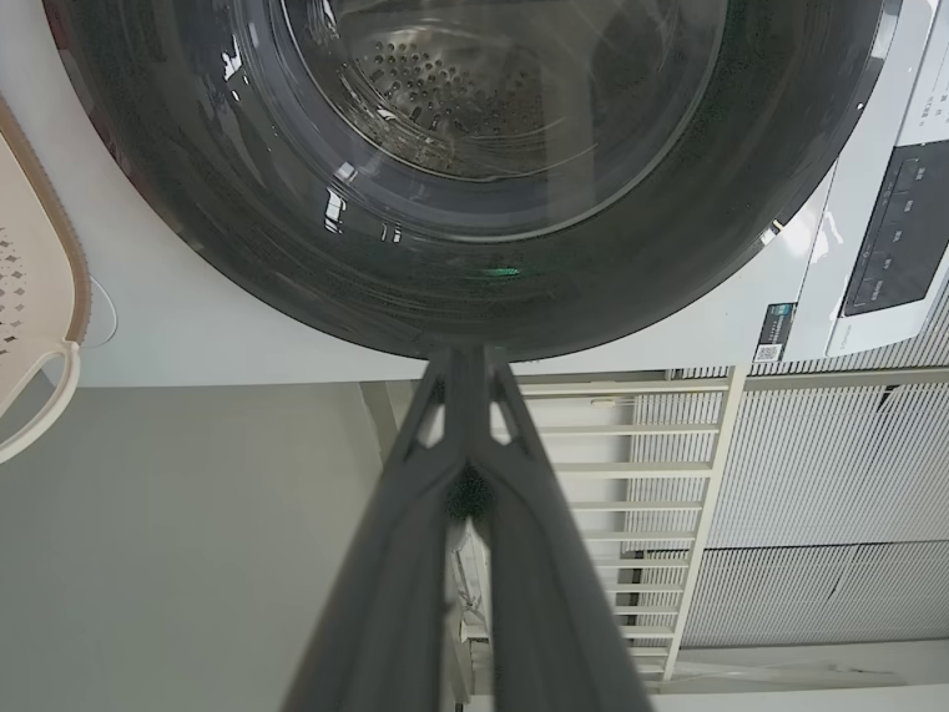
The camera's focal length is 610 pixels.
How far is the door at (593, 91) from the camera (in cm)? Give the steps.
Actual size ≈ 47.4 cm
Opposite edges: (91, 91), (868, 91)
Size in the image = 868 − 91 = 777 px
Depth = focal length × actual size ÷ size in the image = 610 × 47.4 ÷ 777 = 37.2 cm
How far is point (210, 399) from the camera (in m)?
0.942
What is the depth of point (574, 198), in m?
0.452
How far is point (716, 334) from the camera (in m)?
0.527
